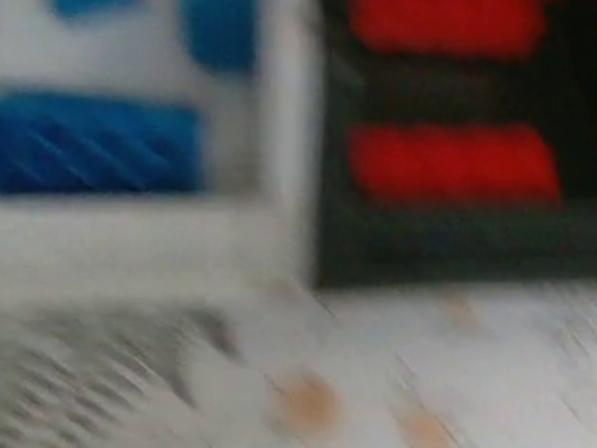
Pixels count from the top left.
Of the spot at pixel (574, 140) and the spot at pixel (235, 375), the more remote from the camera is the spot at pixel (574, 140).
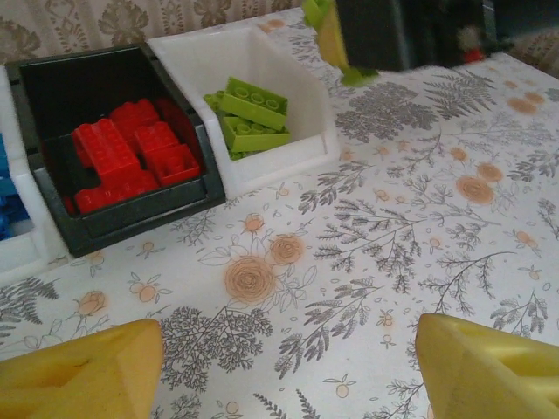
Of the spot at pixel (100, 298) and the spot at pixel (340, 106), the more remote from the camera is the spot at pixel (340, 106).
